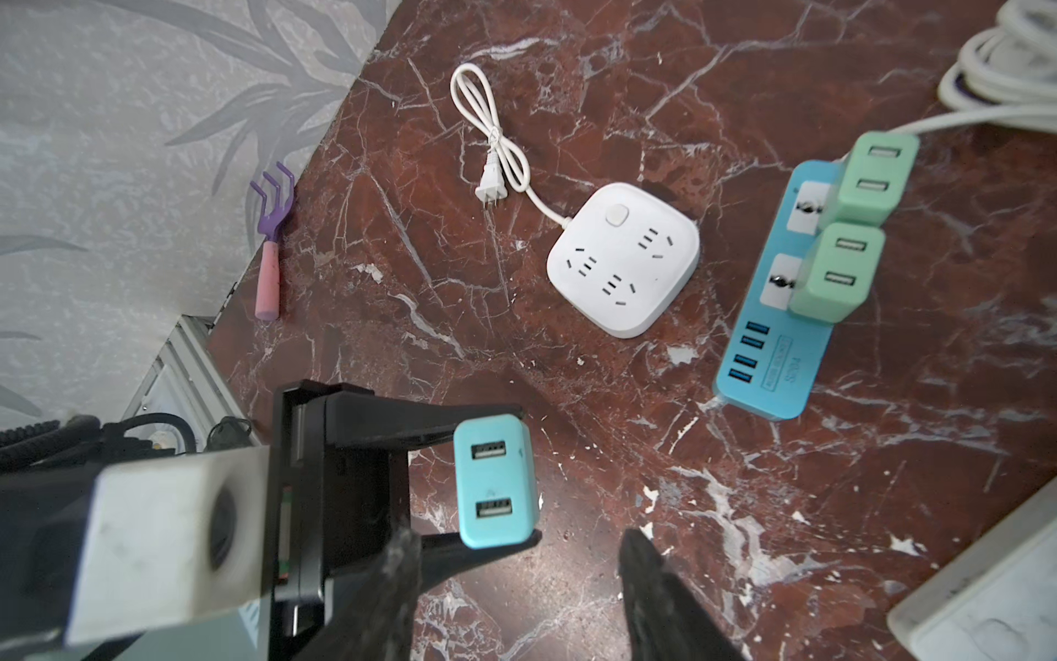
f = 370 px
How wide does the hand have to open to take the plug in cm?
2.8
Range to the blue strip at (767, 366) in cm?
23.7
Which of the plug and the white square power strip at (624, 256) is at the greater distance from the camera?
white square power strip
